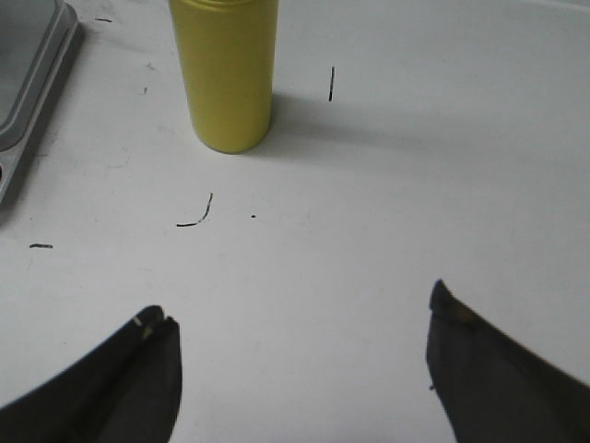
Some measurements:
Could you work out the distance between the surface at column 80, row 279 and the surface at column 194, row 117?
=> about 14.0cm
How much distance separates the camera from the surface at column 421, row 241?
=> about 34.6cm
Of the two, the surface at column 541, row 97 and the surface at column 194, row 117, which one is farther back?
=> the surface at column 541, row 97
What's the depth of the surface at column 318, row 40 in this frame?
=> about 42.3cm
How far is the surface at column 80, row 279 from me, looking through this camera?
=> about 31.2cm
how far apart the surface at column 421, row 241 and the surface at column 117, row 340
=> about 28.6cm
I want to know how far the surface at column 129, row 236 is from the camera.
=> about 32.8cm
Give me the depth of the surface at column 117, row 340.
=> about 9.3cm
